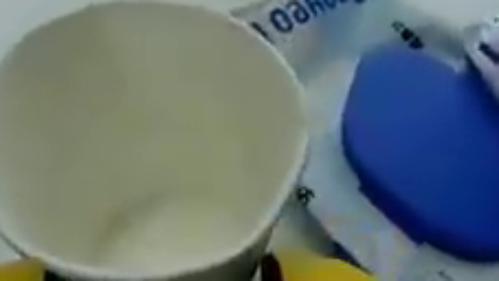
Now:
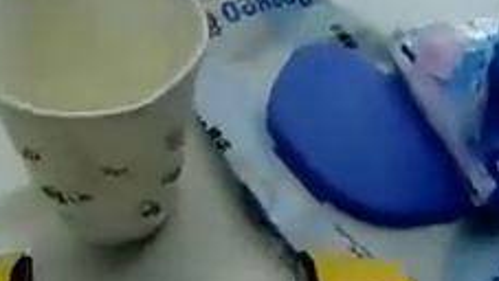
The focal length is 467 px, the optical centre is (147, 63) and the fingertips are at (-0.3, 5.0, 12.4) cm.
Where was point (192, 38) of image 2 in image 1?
[283, 94]
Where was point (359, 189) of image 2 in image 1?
[454, 221]
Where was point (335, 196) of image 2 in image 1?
[431, 234]
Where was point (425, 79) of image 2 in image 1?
out of view
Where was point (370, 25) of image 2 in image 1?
[435, 18]
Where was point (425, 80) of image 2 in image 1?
out of view
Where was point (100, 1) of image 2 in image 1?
[139, 46]
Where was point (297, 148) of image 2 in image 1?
[383, 182]
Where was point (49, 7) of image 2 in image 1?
[78, 61]
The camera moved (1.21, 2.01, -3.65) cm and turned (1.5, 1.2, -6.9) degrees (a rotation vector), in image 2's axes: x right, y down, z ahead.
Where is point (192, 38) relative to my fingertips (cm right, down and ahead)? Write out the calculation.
Match in image 1: (283, 94)
Lens distortion: small
With the camera's turn undone = (283, 94) rotated by (-1.5, -1.2, 6.9) degrees = (267, 122)
Shift in y = 122 - 38 = 84 px
Pixels from centre = 122 - 63 = 59 px
Depth = (focal length * move down - pixels from centre * move ahead) / shift = (467 * 2.01 - 59 * (-3.65)) / 84 = (938.67 - (-215.35)) / 84 = 1154.02 / 84 = 13.7 cm
Right of the camera = (x - centre x) * depth / focal length = (192 - 147) * 13.7 / 467 = 1.3 cm
Down from the camera = (y - centre y) * depth / focal length = (38 - 63) * 13.7 / 467 = -0.7 cm
Offset = (right, down, depth) - fingertips = (1.3, -0.7, 13.7) - (-0.3, 5.0, 12.4) = (1.6, -5.7, 1.3) cm
Between the fingers? no
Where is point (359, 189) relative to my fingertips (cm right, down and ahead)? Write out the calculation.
Match in image 1: (454, 221)
Lens distortion: too large to triangulate
Estimated depth: about 15.6 cm
Right of the camera: about 7.9 cm
Down from the camera: about 4.7 cm
Offset = (right, down, depth) - fingertips = (7.9, 4.7, 15.6) - (-0.3, 5.0, 12.4) = (8.2, -0.3, 3.2) cm
Between the fingers? no
